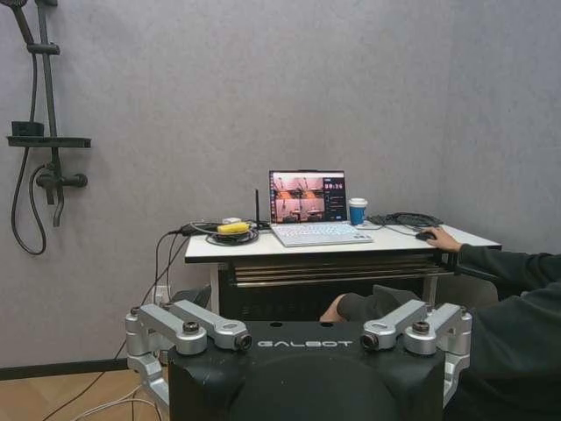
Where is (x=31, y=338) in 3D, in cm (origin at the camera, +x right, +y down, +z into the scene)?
(-114.7, 58.7, 159.5)

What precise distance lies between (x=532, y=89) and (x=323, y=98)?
0.807 metres

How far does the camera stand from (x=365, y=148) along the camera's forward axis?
1.689m

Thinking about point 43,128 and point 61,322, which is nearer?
point 43,128

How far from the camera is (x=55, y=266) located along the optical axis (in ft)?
5.104

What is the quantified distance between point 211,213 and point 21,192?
2.689ft

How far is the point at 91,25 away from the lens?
1409mm

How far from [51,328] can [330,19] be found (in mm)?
1932

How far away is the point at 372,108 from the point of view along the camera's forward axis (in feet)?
5.437

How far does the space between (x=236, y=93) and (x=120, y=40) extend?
523 millimetres

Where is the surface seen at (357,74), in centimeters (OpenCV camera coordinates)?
(38.1, -65.3, 161.6)

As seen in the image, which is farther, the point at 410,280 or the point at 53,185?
the point at 410,280

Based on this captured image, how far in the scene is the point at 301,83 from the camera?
1.583 m

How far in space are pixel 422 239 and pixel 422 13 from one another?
3.569 ft

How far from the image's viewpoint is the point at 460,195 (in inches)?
64.43

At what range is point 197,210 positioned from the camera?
161.3 centimetres

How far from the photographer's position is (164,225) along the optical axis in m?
1.600

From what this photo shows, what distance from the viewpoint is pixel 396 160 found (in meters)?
1.724

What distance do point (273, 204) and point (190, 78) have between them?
0.671 meters

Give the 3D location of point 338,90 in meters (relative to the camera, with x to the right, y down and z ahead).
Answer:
(0.294, -0.577, 1.616)

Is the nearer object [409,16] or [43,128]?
[43,128]
